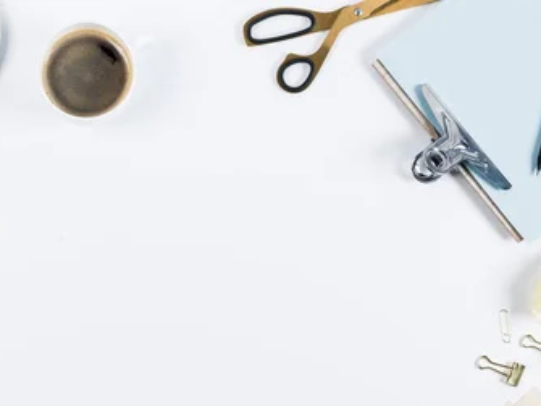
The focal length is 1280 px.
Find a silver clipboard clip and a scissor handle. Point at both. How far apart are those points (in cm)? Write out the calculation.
Silver clipboard clip: pixel (452, 148), depth ≈ 105.8 cm
Scissor handle: pixel (293, 34), depth ≈ 108.3 cm
Difference in the image plane ≈ 16.2 cm
Depth difference = 108.3 - 105.8 = 2.5 cm
Distance = √(difference in the image plane² + depth difference²) = √(16.2² + 2.5²) = 16.4 cm
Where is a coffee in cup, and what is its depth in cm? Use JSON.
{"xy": [88, 71], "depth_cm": 107.2}
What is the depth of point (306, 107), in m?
1.09
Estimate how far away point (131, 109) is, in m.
1.09
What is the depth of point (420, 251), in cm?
109.5
